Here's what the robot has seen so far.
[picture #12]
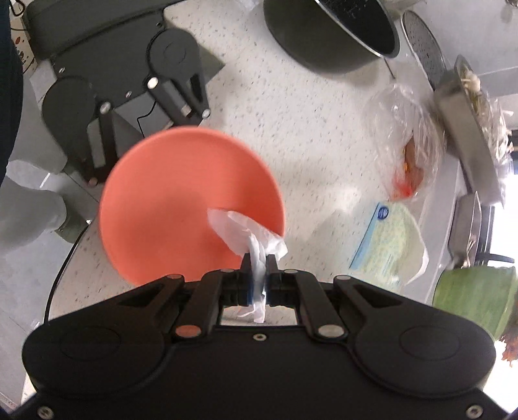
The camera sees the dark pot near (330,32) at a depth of 8.4 in.
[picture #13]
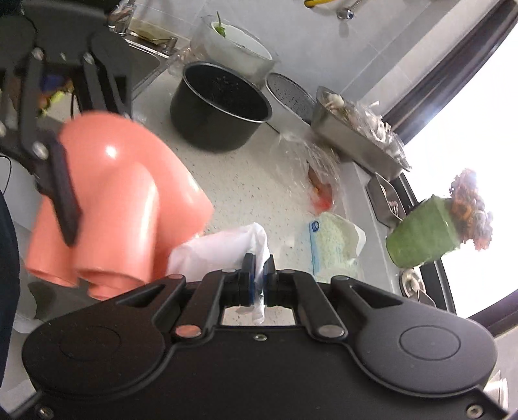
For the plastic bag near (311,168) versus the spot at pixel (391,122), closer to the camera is the plastic bag near (311,168).
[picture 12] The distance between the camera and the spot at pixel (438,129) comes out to 14.5 in.
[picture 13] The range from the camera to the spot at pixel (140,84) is 18.1 in.
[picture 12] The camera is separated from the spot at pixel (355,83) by 14.1 in.
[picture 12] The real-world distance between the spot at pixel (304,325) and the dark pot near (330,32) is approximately 11.4 in.
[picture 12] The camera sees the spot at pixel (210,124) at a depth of 9.8 in.
